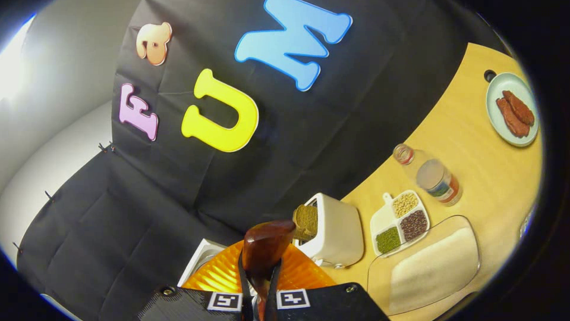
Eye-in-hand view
**Question:** What's the range from the camera to the point at (267,92)? Report lengths in cm.
**Answer:** 60.2 cm.

**Question:** Camera distance of the point at (398,119)? Report lengths in cm.
**Answer:** 54.1 cm.

**Question:** Report the depth value at the point at (342,187). Report lengths in cm.
**Answer:** 73.0 cm.

**Question:** Give me the depth of the point at (203,162). Report lengths in cm.
**Answer:** 79.3 cm.

**Question:** Checking: how far is the point at (405,109) from my camera right now? Report lengths in cm.
**Answer:** 51.6 cm.

